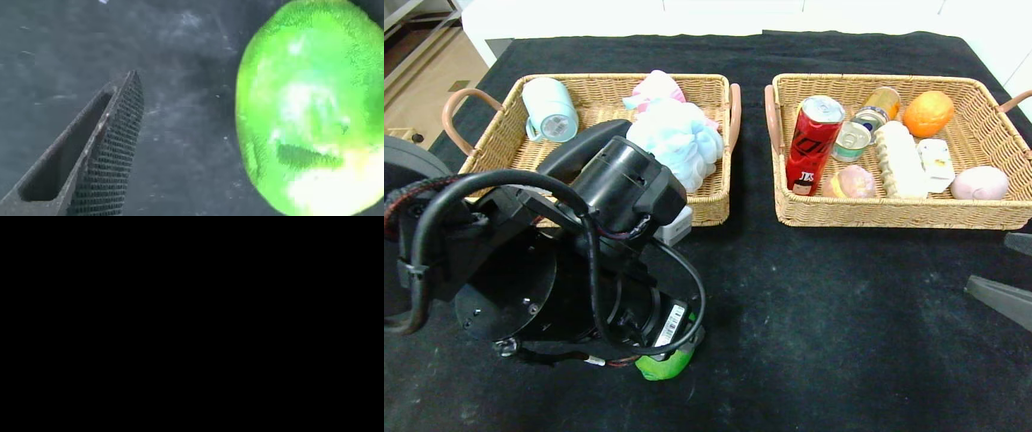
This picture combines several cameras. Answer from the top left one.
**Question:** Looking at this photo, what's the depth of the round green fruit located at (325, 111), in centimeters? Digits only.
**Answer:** 10.9

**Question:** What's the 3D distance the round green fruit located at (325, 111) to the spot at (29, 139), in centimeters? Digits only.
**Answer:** 13.8

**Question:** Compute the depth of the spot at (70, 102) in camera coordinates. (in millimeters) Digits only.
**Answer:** 176

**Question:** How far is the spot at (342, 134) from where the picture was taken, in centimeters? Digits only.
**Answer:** 10.9

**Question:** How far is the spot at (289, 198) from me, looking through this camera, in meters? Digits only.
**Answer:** 0.125

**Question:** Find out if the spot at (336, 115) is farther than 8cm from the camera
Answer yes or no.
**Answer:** Yes

